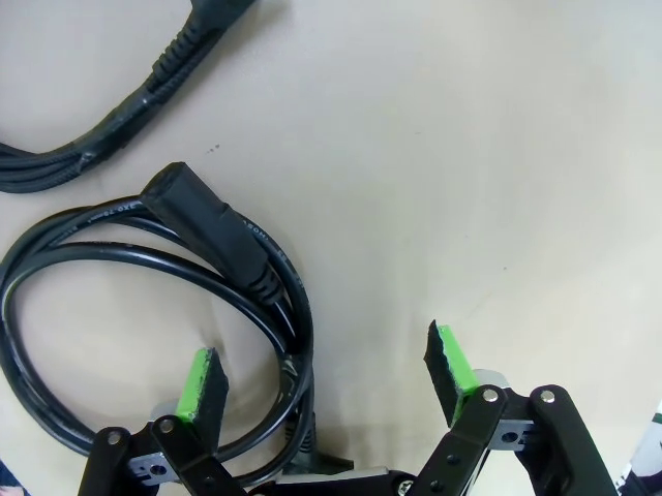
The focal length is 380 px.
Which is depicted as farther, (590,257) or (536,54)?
(590,257)

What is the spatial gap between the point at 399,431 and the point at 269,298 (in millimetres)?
117

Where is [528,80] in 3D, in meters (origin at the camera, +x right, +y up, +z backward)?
(0.085, 0.076, -0.137)

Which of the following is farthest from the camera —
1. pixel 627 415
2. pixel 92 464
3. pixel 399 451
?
pixel 627 415

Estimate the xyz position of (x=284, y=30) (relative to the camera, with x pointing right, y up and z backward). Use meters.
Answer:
(-0.017, 0.080, -0.118)

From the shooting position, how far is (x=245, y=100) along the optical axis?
124 mm

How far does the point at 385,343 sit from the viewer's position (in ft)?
0.551

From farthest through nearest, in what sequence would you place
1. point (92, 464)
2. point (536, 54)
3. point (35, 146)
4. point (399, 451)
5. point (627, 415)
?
point (627, 415)
point (399, 451)
point (536, 54)
point (35, 146)
point (92, 464)

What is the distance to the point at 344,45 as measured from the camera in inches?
4.83

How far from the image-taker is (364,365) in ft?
0.559

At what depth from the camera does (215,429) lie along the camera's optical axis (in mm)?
111

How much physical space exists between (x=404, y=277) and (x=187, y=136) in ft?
0.341

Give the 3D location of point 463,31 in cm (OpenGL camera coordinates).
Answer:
(5.3, 8.9, -12.6)

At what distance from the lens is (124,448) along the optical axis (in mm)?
81

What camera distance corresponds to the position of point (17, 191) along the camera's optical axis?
110 millimetres

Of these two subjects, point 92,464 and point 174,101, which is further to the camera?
point 174,101

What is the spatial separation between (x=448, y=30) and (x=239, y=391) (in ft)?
0.595

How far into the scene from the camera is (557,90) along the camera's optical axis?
0.140 m

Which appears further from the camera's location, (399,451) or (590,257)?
(399,451)

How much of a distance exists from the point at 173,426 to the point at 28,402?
0.122 metres

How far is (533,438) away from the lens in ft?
0.289

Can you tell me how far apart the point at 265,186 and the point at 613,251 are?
19.6 centimetres

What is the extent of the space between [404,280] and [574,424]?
0.308ft
